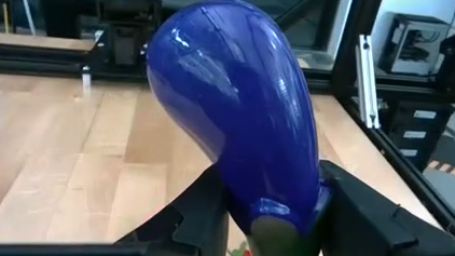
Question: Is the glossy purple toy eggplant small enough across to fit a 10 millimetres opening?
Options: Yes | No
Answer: No

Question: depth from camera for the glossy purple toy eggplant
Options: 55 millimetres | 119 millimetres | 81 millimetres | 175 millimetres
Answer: 81 millimetres

